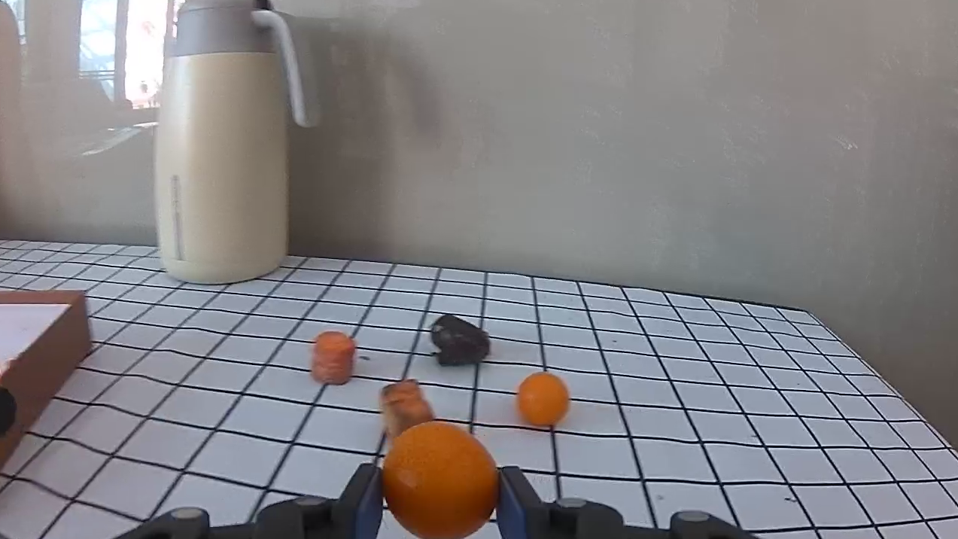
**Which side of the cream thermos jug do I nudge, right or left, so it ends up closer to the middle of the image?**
Left.

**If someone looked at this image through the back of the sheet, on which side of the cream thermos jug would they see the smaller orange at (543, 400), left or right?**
Left.

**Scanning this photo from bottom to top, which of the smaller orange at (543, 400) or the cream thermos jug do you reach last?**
The cream thermos jug.

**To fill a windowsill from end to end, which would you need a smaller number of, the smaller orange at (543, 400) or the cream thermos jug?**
The cream thermos jug.

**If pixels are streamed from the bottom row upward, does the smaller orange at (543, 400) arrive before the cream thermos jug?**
Yes.

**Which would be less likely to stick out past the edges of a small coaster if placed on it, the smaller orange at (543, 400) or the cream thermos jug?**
The smaller orange.

